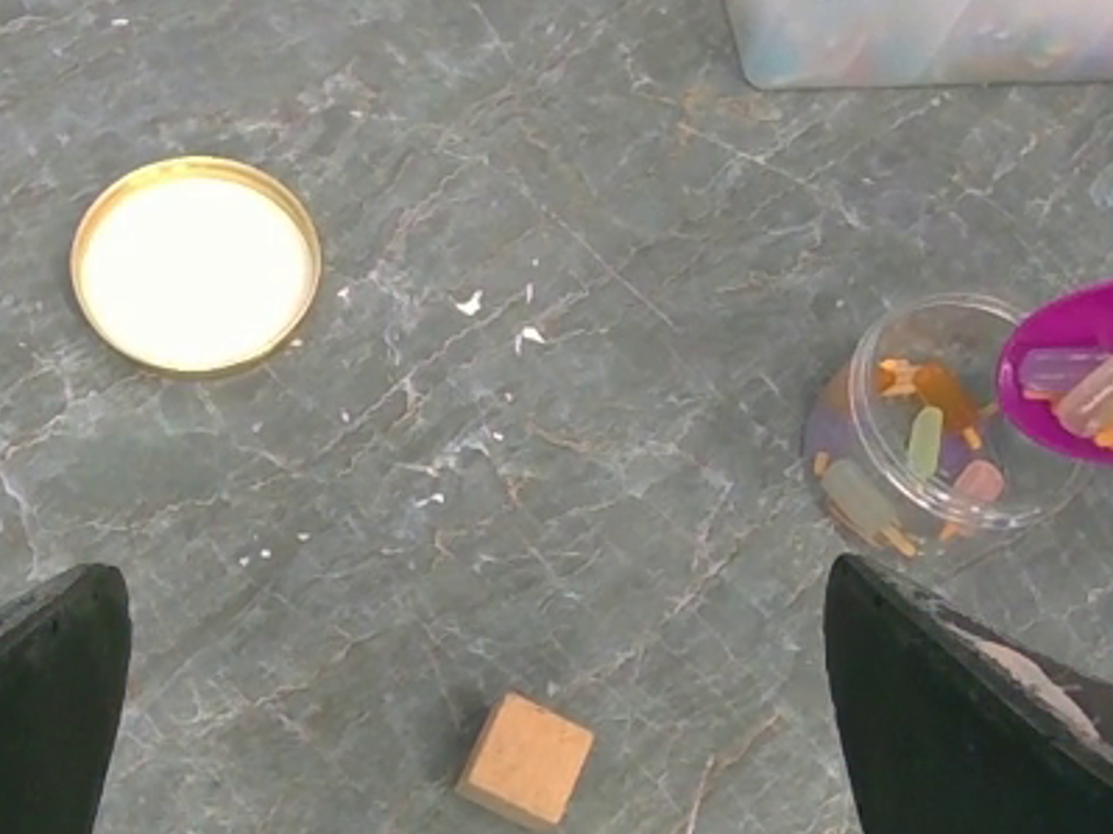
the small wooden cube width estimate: 1.2 inches.
